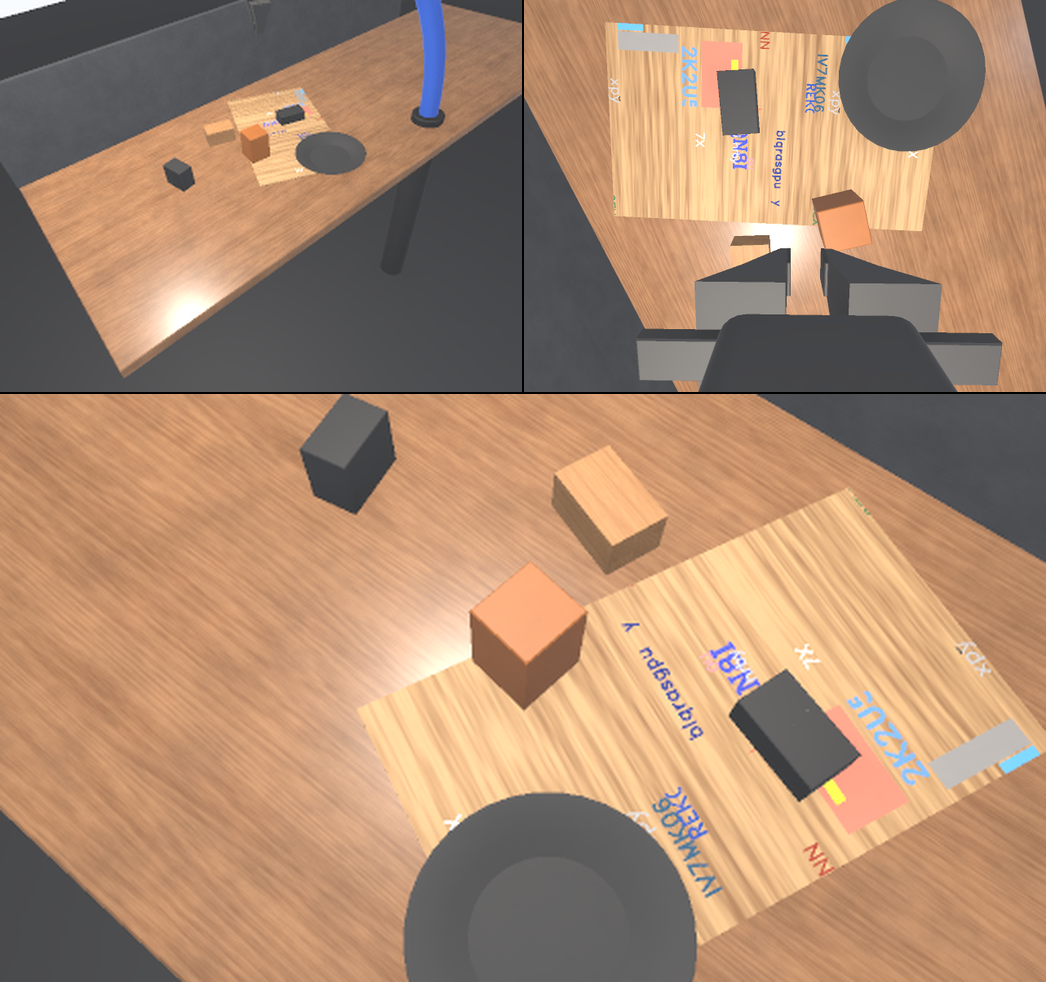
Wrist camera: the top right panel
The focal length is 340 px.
Seen from the camera, the block at (842, 220) lies at a depth of 0.41 m.
Comparing the box at (739, 101) with point (566, 283), the nearer to the camera is the box at (739, 101).
From the viewpoint of this photo, the plate at (911, 74) is 0.45 m away.
Of point (797, 154) and point (553, 314), the more distant from the viewpoint is point (553, 314).
The camera's distance to point (852, 94) comes out to 0.44 m.
The estimated depth of point (985, 114) from the camera is 0.46 m.
The distance from point (566, 283) to the box at (739, 101) is 0.50 m.
